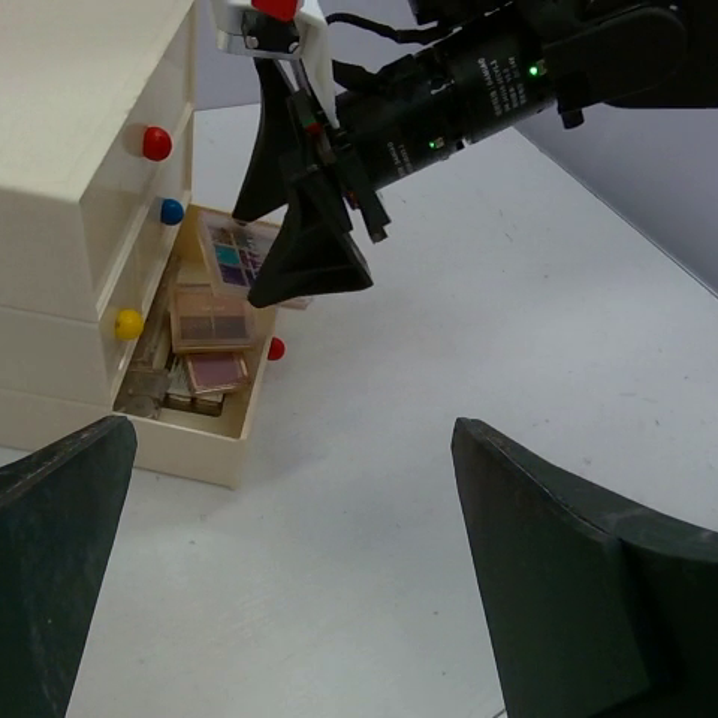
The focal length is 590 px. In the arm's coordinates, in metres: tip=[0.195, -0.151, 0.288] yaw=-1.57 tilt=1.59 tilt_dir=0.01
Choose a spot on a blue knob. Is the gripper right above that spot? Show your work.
Blue knob: pixel (171, 210)
Going straight down, the gripper lands at: (215, 678)
Offset right in the image ≈ -0.073 m
Offset up in the image ≈ 0.276 m
Image right, in the arm's axes = (cos(yaw), sin(yaw)) = (cos(-1.57), sin(-1.57)) = (0.001, -1.000)
Image up, in the arm's axes = (-sin(yaw), cos(yaw)) = (1.000, 0.001)
Move = offset right × image right + offset up × image up = -0.073 × (0.001, -1.000) + 0.276 × (1.000, 0.001) = (0.276, 0.073) m
New position = tip + move = (0.195, -0.151) + (0.276, 0.073) = (0.471, -0.078) m
Distance to move = √(0.276² + 0.073²) = 0.285 m
Lined up (within 0.02 m)? 0.285 ≥ 0.02, so no
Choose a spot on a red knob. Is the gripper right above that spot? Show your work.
Red knob: pixel (159, 145)
Going straight down, the gripper lands at: (215, 678)
Offset right in the image ≈ -0.075 m
Offset up in the image ≈ 0.234 m
Image right, in the arm's axes = (cos(yaw), sin(yaw)) = (cos(-1.57), sin(-1.57)) = (0.001, -1.000)
Image up, in the arm's axes = (-sin(yaw), cos(yaw)) = (1.000, 0.001)
Move = offset right × image right + offset up × image up = -0.075 × (0.001, -1.000) + 0.234 × (1.000, 0.001) = (0.234, 0.075) m
New position = tip + move = (0.195, -0.151) + (0.234, 0.075) = (0.429, -0.076) m
Distance to move = √(0.234² + 0.075²) = 0.246 m
Lined up (within 0.02 m)? 0.246 ≥ 0.02, so no
